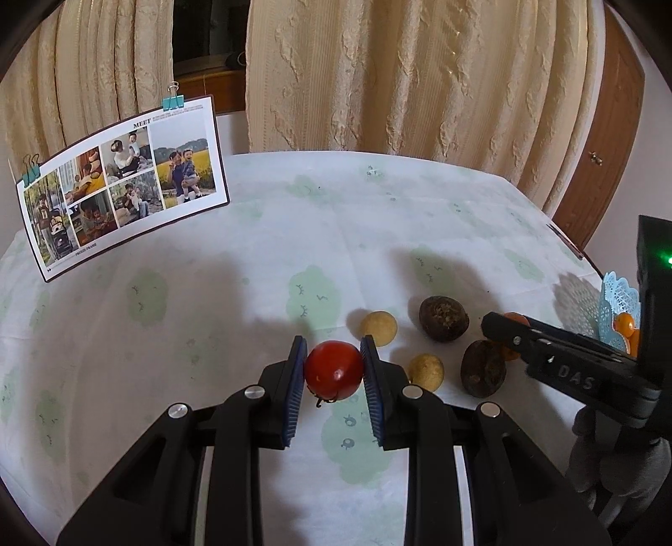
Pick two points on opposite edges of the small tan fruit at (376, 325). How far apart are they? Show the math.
True size ≈ 2.5 cm
Opposite edges: (365, 316), (393, 338)
Size in the image = √((393 - 365)² + (338 - 316)²) = 36 px
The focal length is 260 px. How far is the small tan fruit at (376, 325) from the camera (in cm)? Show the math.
Depth = focal length · true size / size in the image = 260 · 2.5 / 36 = 18.1 cm
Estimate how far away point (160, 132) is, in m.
0.210
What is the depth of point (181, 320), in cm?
17.9
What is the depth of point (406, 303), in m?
0.212
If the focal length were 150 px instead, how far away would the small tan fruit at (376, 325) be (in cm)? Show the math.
Depth = focal length · true size / size in the image = 150 · 2.5 / 36 = 10.4 cm
